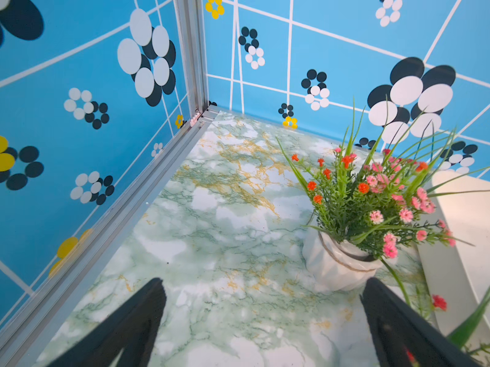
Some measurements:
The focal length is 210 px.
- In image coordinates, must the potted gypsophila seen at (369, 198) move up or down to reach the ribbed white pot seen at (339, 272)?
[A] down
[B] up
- A
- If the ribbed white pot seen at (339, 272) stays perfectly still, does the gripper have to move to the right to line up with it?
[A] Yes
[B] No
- A
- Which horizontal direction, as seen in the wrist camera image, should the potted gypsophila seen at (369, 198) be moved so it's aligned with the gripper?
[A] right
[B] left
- B
